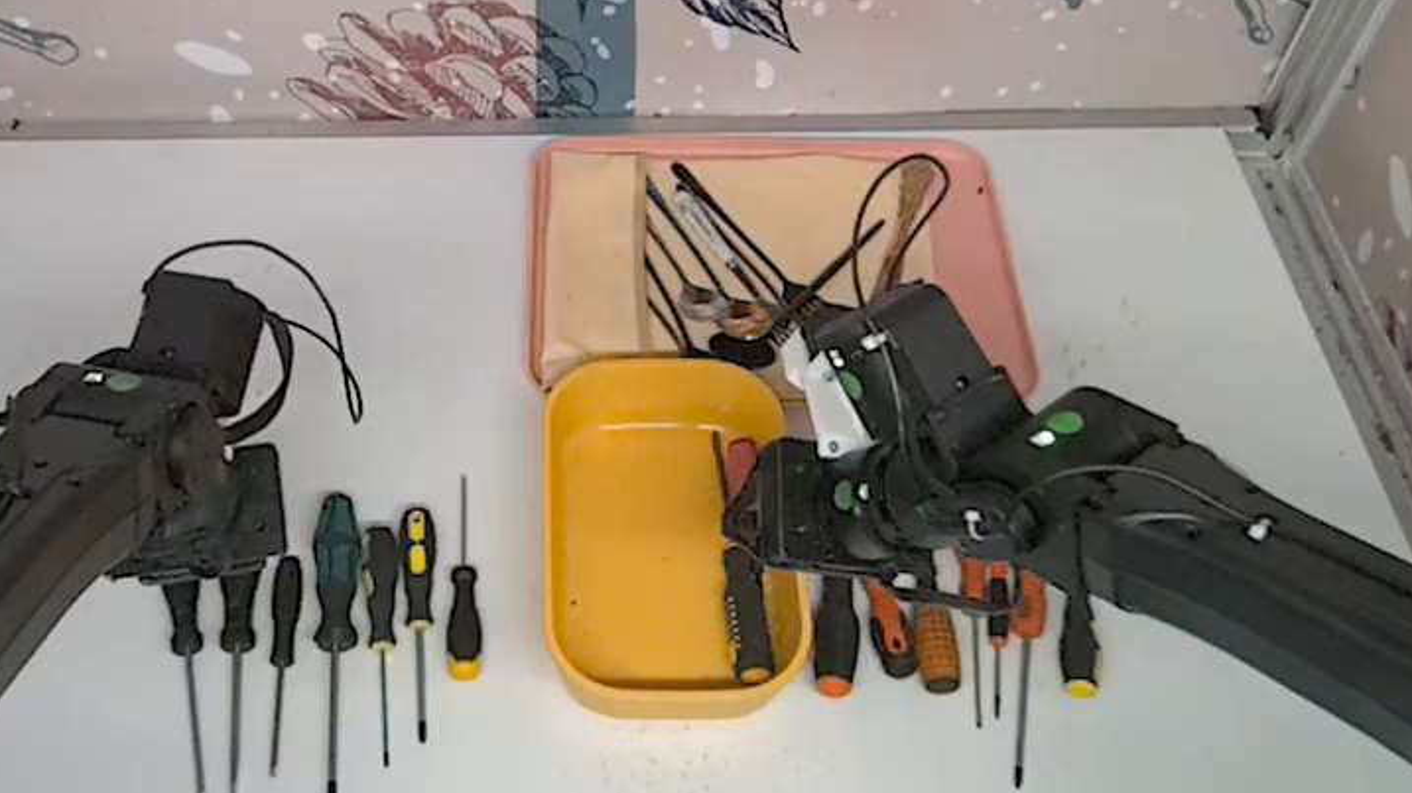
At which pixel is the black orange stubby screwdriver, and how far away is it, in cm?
(837, 640), 90.9 cm
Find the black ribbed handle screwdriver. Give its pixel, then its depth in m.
(282, 652), 0.921 m
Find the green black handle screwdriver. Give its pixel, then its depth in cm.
(335, 638), 91.7 cm
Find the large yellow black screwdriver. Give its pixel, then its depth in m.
(422, 605), 0.943 m
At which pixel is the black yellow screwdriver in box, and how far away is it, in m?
(383, 630), 0.930 m
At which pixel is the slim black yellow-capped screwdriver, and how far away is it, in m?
(467, 666), 0.907 m
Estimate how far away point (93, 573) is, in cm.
59.2
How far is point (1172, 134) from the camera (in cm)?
122.5
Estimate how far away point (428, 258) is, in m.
1.135
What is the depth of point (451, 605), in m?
0.943
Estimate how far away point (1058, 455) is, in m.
0.613
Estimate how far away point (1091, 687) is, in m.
0.897
